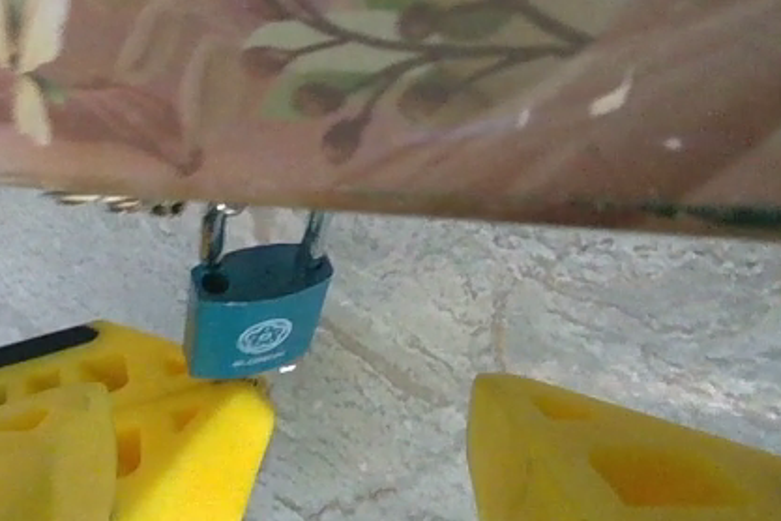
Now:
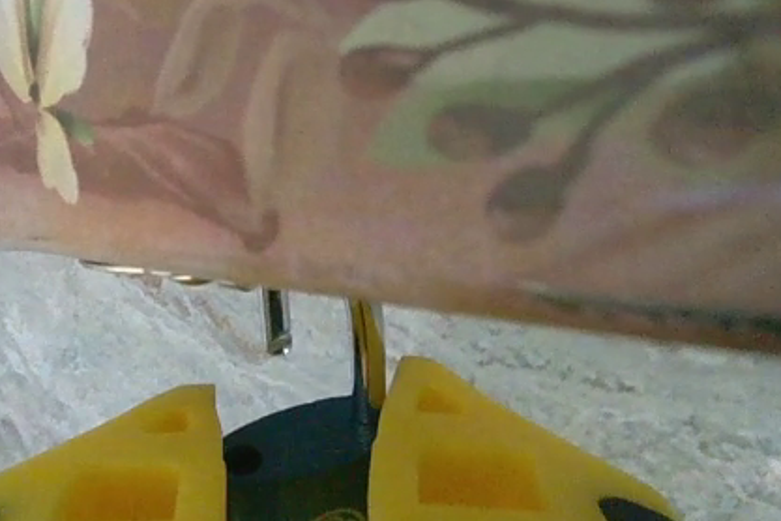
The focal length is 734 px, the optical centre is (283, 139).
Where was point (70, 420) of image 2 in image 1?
out of view
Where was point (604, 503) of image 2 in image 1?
on the gripper
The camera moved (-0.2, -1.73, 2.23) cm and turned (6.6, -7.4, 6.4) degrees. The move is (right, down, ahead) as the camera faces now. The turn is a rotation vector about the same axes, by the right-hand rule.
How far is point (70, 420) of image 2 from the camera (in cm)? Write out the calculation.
In image 1: out of view, so can't triangulate
Depth by eye: about 32.3 cm
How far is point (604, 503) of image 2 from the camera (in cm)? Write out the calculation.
In image 1: it moves with the camera, so can't triangulate
Depth by eye: about 6.2 cm
